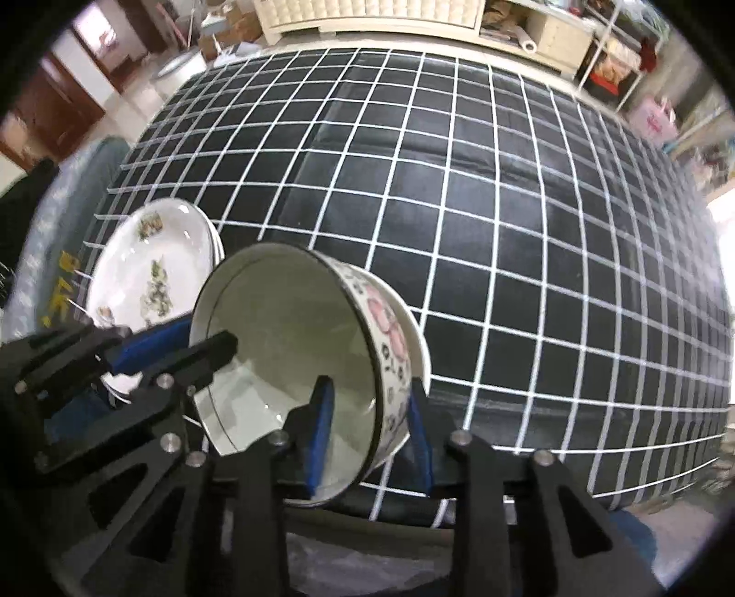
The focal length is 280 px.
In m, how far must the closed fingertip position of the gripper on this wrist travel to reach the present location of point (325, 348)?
0.029

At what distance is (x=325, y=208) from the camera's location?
23.3cm

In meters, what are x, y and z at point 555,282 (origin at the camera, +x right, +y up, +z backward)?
(0.165, 0.026, -0.207)

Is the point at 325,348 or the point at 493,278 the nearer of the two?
the point at 325,348

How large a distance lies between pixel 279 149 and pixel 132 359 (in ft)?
0.835

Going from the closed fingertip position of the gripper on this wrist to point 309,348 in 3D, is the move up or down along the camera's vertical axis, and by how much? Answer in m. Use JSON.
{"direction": "up", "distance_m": 0.019}

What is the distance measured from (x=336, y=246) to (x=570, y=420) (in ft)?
0.826

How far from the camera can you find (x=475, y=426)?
18.9 centimetres

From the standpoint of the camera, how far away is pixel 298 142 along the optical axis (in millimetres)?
253

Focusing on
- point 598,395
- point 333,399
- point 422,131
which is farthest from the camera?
point 422,131

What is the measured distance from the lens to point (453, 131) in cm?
24.5

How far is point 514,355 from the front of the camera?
0.198 m

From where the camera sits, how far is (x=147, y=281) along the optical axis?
0.207 metres

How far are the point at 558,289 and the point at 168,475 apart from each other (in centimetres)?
27.8

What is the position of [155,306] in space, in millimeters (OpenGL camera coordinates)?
(-192, 5, -202)

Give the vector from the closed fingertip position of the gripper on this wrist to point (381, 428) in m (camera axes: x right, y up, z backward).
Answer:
(0.003, 0.000, 0.047)

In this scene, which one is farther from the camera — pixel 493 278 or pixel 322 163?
pixel 322 163

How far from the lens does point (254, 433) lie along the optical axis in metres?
0.125

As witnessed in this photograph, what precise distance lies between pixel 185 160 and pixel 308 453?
0.373 m

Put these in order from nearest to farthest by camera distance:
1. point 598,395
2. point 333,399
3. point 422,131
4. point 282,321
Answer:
point 333,399 < point 282,321 < point 598,395 < point 422,131

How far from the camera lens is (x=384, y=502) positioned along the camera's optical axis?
18.0 cm

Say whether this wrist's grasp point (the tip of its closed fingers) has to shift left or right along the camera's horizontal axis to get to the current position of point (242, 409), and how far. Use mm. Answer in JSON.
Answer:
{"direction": "left", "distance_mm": 65}

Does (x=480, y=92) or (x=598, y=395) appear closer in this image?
(x=598, y=395)

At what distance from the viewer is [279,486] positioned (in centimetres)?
6.2

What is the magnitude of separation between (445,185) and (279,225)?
153 mm

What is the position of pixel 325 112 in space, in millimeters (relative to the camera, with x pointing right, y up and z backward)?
(-49, 228, -261)

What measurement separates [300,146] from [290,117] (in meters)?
0.060
